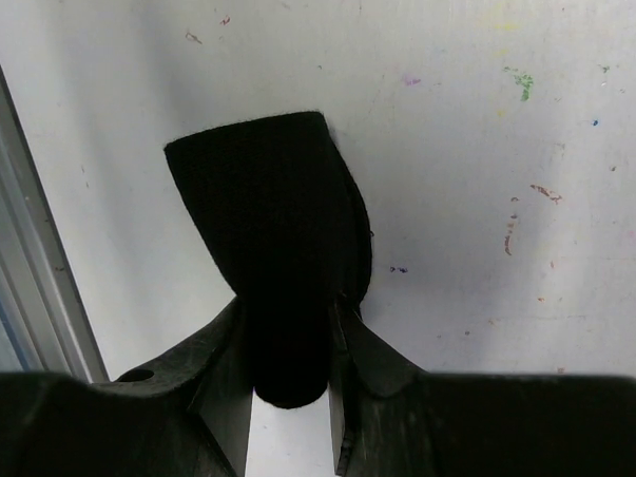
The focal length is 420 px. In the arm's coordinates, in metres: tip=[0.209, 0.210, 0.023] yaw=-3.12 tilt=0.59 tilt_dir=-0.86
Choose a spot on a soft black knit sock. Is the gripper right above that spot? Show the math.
Soft black knit sock: pixel (269, 190)
Going straight down, the gripper lands at: (292, 297)
Offset right in the picture ≈ 0.000 m
Offset up in the picture ≈ 0.043 m
Picture right, in the arm's axes = (cos(yaw), sin(yaw)) = (cos(-3.12), sin(-3.12)) = (-1.000, -0.022)
Picture up, in the arm's axes = (-sin(yaw), cos(yaw)) = (0.022, -1.000)
Move = offset right × picture right + offset up × picture up = 0.000 × (-1.000, -0.022) + 0.043 × (0.022, -1.000) = (0.001, -0.043) m
Target = tip + move = (0.209, 0.210) + (0.001, -0.043) = (0.210, 0.167) m
Length of the move = √(0.001² + (-0.043)²) = 0.043 m
Lined up (within 0.02 m)? 0.043 ≥ 0.02, so no
